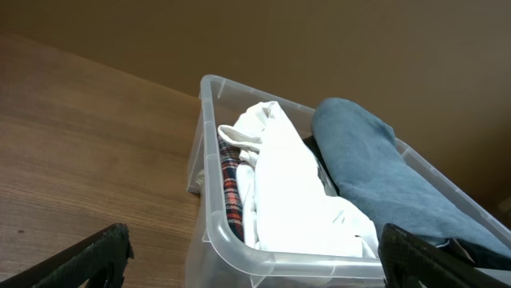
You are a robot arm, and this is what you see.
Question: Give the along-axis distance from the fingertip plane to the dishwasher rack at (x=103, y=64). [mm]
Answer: I can't tell, because I don't see any dishwasher rack.

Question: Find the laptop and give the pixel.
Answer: I'd need a view that shows the laptop, and this one doesn't.

